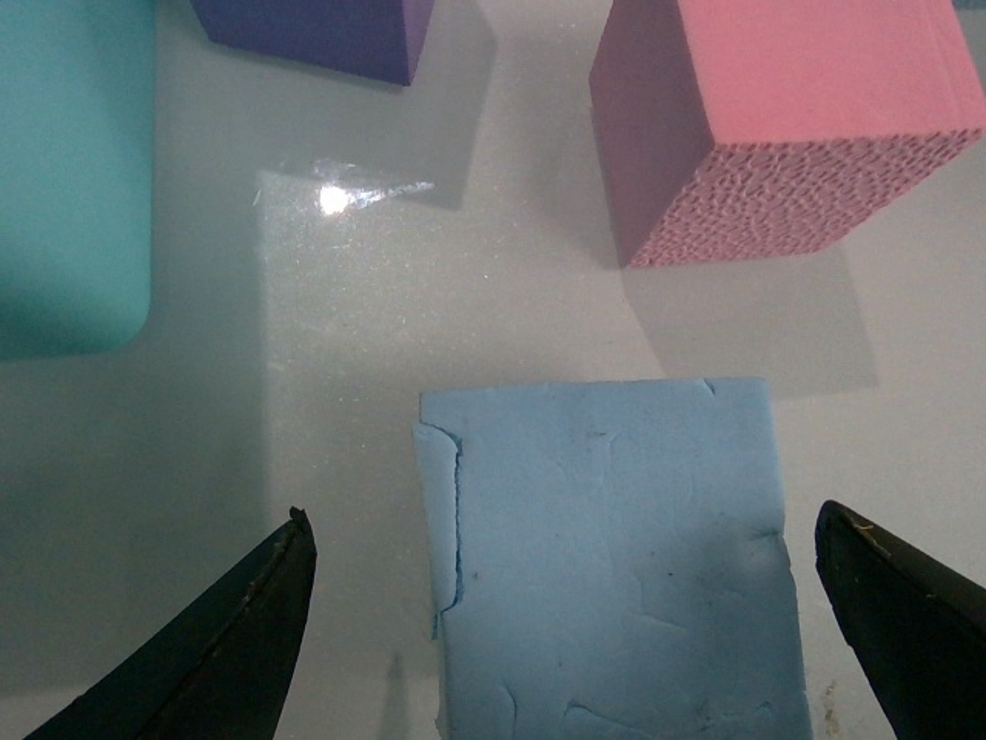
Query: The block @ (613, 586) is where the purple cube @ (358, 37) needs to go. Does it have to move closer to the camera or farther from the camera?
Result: Closer.
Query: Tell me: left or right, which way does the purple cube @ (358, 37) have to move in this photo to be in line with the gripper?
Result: Right.
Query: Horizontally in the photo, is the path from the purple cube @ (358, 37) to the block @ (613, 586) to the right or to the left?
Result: Right.
